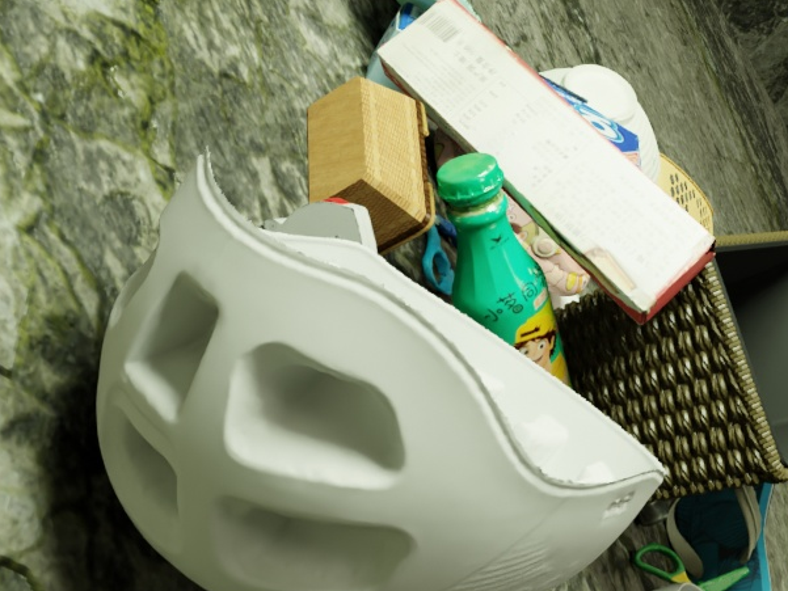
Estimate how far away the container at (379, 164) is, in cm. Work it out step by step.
Opposite edges: (380, 84), (380, 250)
Real size across the line of sight ≈ 11.1 cm
Apparent size = 250 - 84 = 166 px
Focal length ≈ 1200 px
Depth = focal length · real size / apparent size = 1200 · 11.1 / 166 = 80.2 cm
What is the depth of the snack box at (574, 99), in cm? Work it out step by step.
Opposite edges: (384, 35), (639, 162)
Real size across the line of sight ≈ 22.7 cm
Apparent size = √((639 - 384)² + (162 - 35)²) = 285 px
Depth = focal length · real size / apparent size = 1200 · 22.7 / 285 = 95.6 cm
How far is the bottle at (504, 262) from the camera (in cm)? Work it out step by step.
Opposite edges: (488, 154), (541, 366)
Real size across the line of sight ≈ 15.3 cm
Apparent size = √((541 - 488)² + (366 - 154)²) = 219 px
Depth = focal length · real size / apparent size = 1200 · 15.3 / 219 = 83.8 cm
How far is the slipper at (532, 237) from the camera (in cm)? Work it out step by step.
Opposite edges: (440, 131), (577, 296)
Real size across the line of sight ≈ 18.2 cm
Apparent size = √((577 - 440)² + (296 - 131)²) = 214 px
Depth = focal length · real size / apparent size = 1200 · 18.2 / 214 = 102.1 cm
